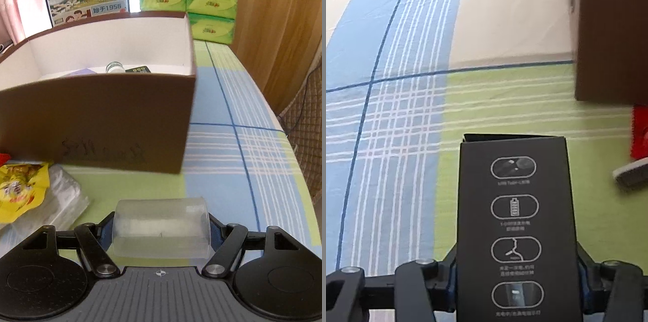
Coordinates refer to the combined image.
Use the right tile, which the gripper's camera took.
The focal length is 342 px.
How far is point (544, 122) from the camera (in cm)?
24.3
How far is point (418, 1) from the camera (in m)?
0.323
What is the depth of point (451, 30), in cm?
29.6
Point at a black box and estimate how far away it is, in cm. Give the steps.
Pixel: (516, 239)
Edges: (457, 238), (575, 238)
Apparent size = 575 - 457 = 118 px
True size: about 4.1 cm
Depth = focal length * true size / apparent size = 342 * 4.1 / 118 = 11.9 cm
